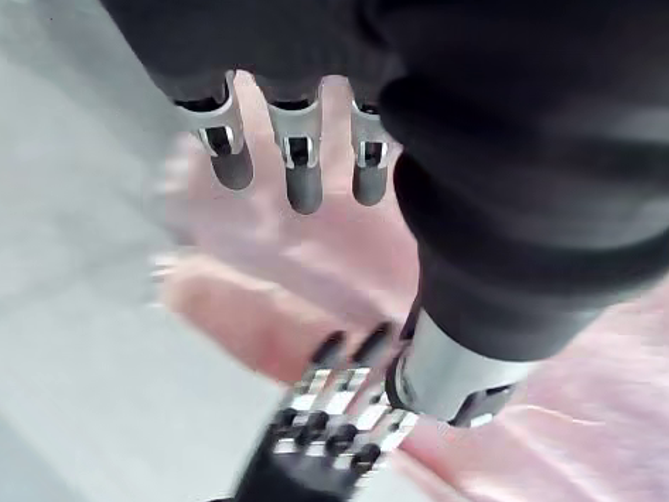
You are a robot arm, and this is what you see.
How far away does the point at (447, 180) sit from the point where this was shot?
[A] 9.4 inches
[B] 5.7 inches
[C] 15.7 inches
[D] 3.4 inches
D
Which would the camera see as farther away: the point at (598, 300) or the point at (553, 218)?
[A] the point at (598, 300)
[B] the point at (553, 218)
A
Which is the far one, the point at (331, 456) or the point at (207, 23)?
[A] the point at (207, 23)
[B] the point at (331, 456)
B
Can you tell how far the point at (580, 310) is from the camera?
[A] 4.3 inches
[B] 7.9 inches
A
Estimate depth: the point at (280, 429).
[A] 10.5 inches
[B] 6.5 inches
A
Can you estimate how far the point at (553, 218) is from the point at (598, 300)?
[A] 1.4 inches
[B] 3.0 inches
A
